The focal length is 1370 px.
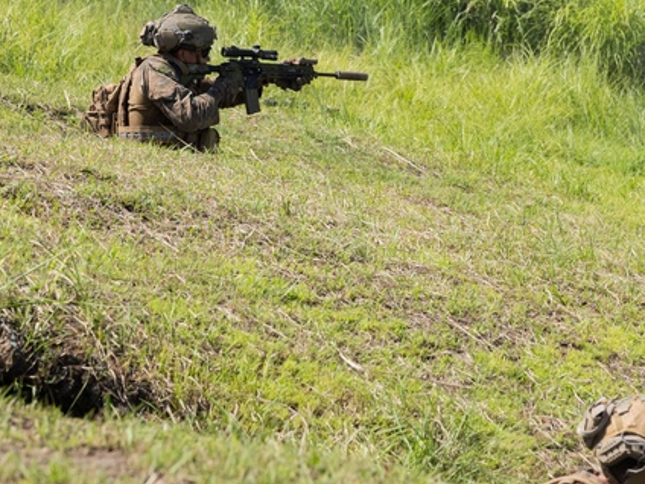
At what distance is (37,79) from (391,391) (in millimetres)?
5222

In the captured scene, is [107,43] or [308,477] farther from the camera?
[107,43]

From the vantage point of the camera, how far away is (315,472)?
3521 mm

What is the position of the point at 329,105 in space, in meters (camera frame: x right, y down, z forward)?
(0.05, -1.00, 10.08)

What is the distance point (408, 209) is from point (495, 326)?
1563 millimetres

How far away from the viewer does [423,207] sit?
283 inches

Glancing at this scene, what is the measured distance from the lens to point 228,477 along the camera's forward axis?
327cm

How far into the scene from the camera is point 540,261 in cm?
638

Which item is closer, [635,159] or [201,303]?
[201,303]

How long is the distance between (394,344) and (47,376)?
1404mm

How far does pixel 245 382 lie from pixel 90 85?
200 inches

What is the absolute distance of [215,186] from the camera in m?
6.34

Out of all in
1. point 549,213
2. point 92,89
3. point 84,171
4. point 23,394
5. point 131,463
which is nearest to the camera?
point 131,463

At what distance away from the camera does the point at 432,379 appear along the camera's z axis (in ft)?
16.4

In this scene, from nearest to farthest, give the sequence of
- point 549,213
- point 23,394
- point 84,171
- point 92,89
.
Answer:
point 23,394, point 84,171, point 549,213, point 92,89

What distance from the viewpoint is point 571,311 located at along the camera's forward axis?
5.86 meters

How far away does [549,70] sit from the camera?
11.6m

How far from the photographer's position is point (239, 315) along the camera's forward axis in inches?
197

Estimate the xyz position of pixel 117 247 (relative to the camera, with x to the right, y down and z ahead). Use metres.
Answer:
(-0.77, 0.02, 5.22)

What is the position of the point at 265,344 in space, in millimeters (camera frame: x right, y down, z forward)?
(-197, 356, 4847)

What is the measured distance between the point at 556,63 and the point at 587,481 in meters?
8.07

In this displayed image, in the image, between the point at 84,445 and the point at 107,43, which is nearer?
the point at 84,445

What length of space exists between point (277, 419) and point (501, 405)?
2.93 ft
